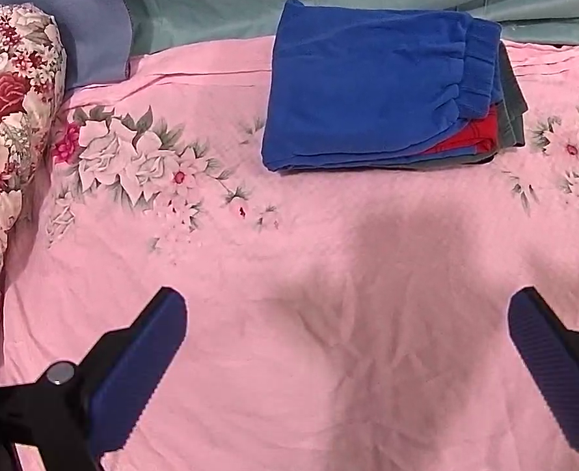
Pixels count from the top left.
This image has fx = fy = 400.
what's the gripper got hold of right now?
nothing, it's empty

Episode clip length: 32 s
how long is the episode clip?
The episode clip is 32 s long.

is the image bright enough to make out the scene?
yes, well lit with soft shadows

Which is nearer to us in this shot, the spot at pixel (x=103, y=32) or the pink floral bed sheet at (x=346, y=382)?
the pink floral bed sheet at (x=346, y=382)

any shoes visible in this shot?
no, none visible

